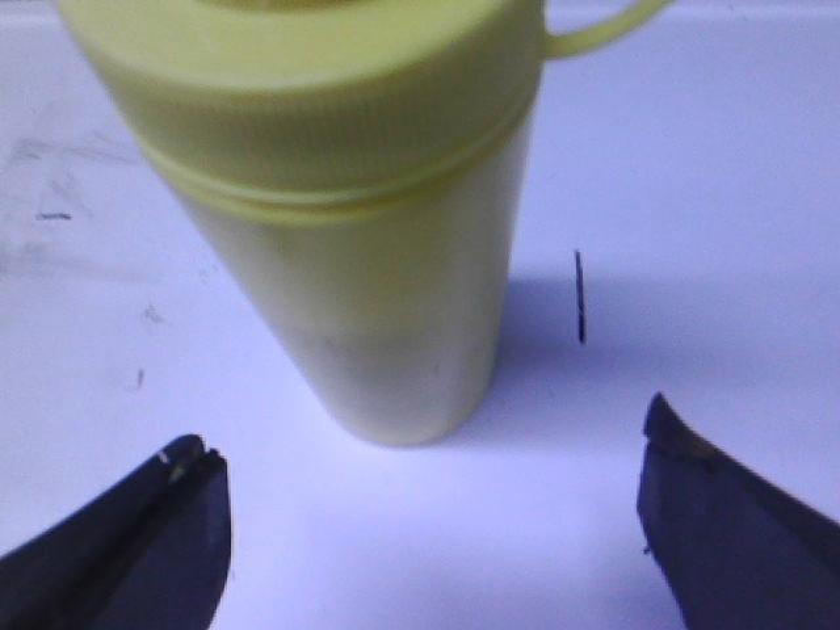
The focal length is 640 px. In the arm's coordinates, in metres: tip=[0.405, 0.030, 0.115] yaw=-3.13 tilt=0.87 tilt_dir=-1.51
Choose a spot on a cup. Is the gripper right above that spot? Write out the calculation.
Cup: pixel (339, 141)
Where the gripper would land: (453, 553)
Offset right in the image ~ -0.006 m
Offset up in the image ~ 0.025 m
Image right, in the arm's axes = (cos(yaw), sin(yaw)) = (cos(-3.13), sin(-3.13)) = (-1.000, -0.012)
Image up, in the arm's axes = (-sin(yaw), cos(yaw)) = (0.012, -1.000)
Move = offset right * image right + offset up * image up = -0.006 * (-1.000, -0.012) + 0.025 * (0.012, -1.000) = (0.006, -0.025) m
Goal = tip + move = (0.405, 0.030) + (0.006, -0.025) = (0.411, 0.005) m
Length of the move = sqrt(0.006**2 + (-0.025)**2) = 0.026 m
Lined up (within 0.02 m)? 0.026 >= 0.02, so no
